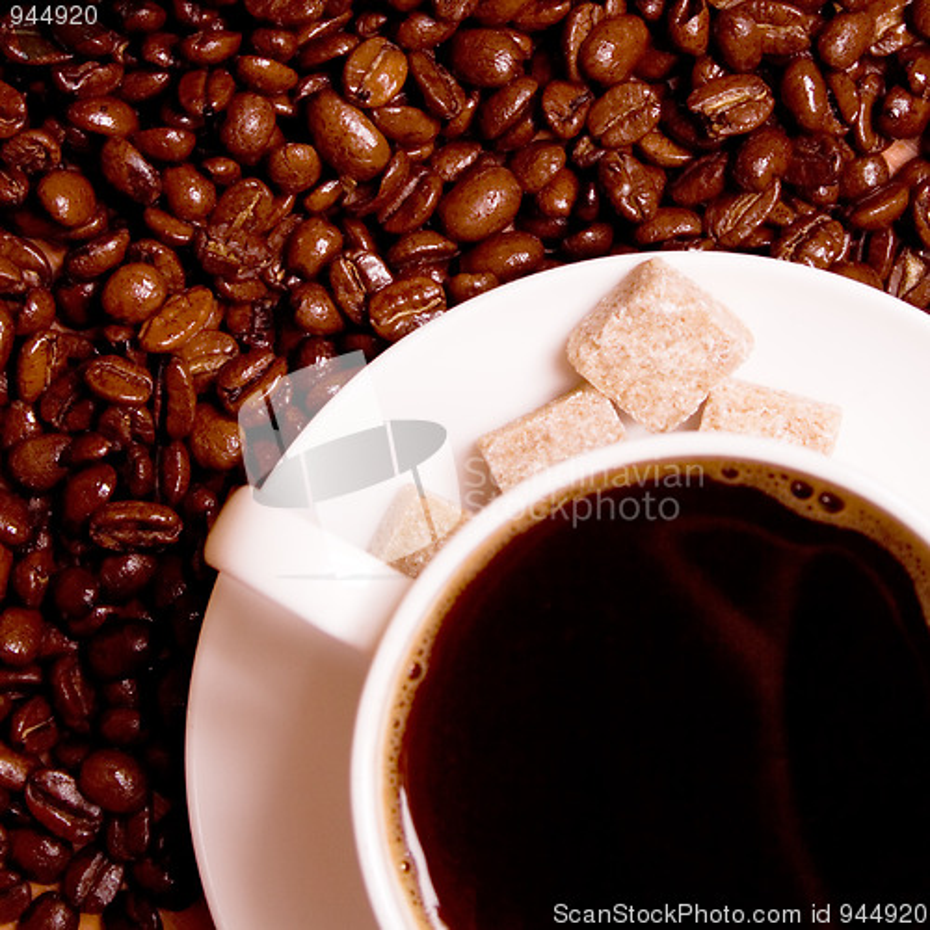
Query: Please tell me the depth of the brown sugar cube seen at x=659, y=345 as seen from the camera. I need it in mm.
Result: 210 mm
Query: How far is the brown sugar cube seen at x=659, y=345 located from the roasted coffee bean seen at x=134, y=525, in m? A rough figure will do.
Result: 0.07 m
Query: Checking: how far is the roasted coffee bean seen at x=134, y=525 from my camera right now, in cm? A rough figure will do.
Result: 23 cm
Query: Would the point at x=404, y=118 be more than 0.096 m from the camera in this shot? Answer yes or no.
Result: yes
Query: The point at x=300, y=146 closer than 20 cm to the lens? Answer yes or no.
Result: no
